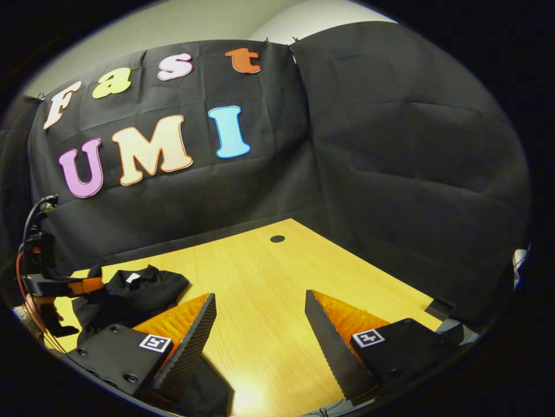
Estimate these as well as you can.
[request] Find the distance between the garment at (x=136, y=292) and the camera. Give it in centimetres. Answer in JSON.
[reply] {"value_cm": 34}
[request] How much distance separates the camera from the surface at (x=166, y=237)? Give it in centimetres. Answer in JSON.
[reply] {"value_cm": 79}
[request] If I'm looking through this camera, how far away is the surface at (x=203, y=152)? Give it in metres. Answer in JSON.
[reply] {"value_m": 0.79}
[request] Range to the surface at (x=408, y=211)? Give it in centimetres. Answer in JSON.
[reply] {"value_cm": 67}
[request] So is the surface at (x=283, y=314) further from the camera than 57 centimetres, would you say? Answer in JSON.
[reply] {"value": false}
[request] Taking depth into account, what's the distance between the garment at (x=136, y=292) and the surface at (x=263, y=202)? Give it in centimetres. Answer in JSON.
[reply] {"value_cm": 74}
